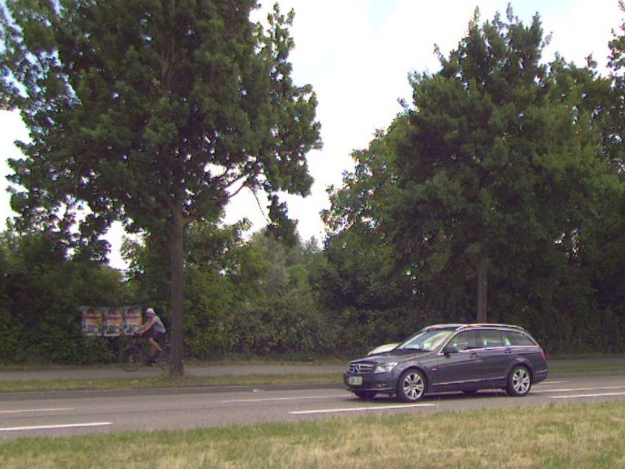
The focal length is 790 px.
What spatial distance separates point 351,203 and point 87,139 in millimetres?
17464

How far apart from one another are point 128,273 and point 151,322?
11.9 ft

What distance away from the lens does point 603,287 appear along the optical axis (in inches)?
1678

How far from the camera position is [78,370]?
20.6 m

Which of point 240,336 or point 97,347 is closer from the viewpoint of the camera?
point 97,347

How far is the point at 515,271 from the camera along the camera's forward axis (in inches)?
1065

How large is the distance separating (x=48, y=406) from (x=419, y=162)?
595 inches

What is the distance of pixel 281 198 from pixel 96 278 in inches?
253

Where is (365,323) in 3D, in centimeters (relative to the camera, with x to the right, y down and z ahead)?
(194, 315, 2879)

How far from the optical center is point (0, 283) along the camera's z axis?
23442 mm

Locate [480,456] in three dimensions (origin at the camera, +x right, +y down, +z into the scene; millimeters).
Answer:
(1382, 1749, 6360)

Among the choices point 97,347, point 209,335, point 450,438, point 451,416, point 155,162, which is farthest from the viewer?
point 209,335

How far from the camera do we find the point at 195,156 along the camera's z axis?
64.2 feet

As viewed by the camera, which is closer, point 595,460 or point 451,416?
point 595,460

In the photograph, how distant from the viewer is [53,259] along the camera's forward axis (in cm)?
2001

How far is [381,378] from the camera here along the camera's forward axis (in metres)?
15.3

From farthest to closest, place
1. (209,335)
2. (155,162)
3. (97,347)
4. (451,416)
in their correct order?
(209,335), (97,347), (155,162), (451,416)

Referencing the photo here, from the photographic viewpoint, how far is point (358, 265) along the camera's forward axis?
30290 mm

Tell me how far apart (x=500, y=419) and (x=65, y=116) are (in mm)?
12925

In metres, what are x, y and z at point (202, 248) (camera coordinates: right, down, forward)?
(-3.82, 0.48, 27.72)

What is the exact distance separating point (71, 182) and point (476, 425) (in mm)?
14014

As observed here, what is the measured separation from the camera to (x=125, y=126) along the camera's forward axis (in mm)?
17896

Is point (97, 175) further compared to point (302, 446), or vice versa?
point (97, 175)
